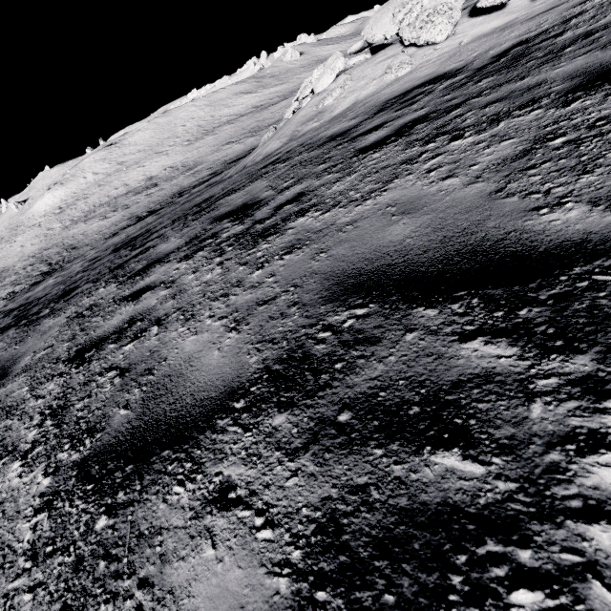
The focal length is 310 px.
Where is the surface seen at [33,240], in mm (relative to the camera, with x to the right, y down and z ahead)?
(-42647, -10268, 47969)

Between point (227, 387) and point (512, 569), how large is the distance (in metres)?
1.27

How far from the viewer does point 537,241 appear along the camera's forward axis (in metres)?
1.34

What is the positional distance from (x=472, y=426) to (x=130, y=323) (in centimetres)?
330

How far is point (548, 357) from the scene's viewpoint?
937mm

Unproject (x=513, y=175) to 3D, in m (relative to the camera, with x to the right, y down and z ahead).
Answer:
(1.26, -0.79, 1.86)

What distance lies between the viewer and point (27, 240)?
49906 mm

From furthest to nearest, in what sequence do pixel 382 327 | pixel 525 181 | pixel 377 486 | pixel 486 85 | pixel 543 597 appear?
1. pixel 486 85
2. pixel 525 181
3. pixel 382 327
4. pixel 377 486
5. pixel 543 597

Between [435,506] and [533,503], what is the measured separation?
214 mm

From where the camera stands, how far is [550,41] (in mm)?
3900

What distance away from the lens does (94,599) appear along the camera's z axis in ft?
3.39

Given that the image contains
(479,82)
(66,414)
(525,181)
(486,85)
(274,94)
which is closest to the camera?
(525,181)

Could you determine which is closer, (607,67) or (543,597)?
(543,597)

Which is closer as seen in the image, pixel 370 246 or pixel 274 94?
pixel 370 246

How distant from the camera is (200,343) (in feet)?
6.90

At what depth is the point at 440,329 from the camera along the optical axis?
1214 mm

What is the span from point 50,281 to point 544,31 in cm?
2208

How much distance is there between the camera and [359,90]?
818cm

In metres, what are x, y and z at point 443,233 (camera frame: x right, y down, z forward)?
(0.78, -0.41, 1.73)

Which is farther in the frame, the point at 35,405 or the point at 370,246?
the point at 35,405

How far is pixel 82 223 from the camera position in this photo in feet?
138

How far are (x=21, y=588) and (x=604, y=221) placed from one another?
2.77m

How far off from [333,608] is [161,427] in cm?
119
